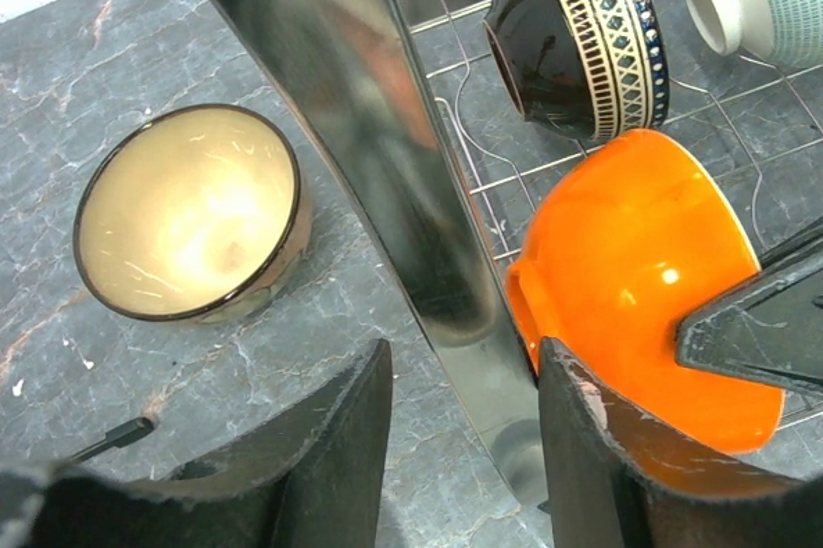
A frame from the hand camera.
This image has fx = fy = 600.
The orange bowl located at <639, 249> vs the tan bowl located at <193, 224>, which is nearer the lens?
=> The orange bowl is the nearer one.
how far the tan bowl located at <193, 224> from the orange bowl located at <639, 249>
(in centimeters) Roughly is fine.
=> approx 29 cm
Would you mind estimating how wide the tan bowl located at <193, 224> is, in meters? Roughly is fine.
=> Somewhere near 0.13 m.
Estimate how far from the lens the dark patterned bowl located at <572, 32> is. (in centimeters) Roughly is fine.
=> About 25 cm.
